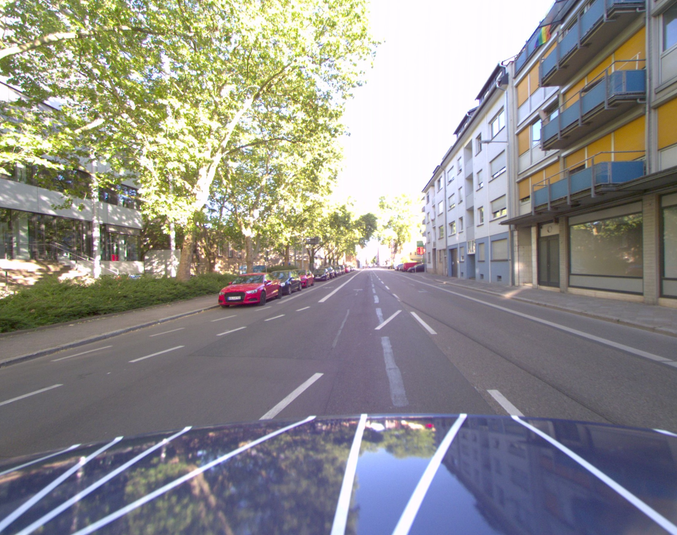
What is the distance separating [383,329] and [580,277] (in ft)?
32.0

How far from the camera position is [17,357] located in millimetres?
6686

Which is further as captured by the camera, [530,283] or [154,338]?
[530,283]

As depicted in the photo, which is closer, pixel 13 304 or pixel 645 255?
pixel 645 255

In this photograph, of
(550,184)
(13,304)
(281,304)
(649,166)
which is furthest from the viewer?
(281,304)

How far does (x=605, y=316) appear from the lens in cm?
785

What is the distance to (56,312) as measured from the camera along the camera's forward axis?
9224 mm

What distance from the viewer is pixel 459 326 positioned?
756 cm

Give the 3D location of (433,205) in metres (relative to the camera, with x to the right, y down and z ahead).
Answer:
(13.07, -8.39, 38.73)

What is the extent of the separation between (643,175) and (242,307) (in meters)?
15.3

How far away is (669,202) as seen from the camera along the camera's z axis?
759 cm

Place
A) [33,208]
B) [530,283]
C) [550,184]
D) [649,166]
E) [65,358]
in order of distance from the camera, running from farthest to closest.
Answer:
[33,208], [530,283], [550,184], [649,166], [65,358]

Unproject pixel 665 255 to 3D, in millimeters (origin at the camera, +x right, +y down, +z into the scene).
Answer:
(9730, -343, 7794)

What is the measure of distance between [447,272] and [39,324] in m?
30.3

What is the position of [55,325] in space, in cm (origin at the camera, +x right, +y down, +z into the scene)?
(-776, 162, 894)

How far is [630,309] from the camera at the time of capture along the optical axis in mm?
8395

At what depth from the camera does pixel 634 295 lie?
8778 millimetres

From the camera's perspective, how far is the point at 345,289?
20267mm

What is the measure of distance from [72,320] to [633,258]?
68.4 feet

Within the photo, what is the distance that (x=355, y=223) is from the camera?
51563mm

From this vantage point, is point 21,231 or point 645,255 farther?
point 21,231

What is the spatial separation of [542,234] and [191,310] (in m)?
16.7

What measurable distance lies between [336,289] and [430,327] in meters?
13.4
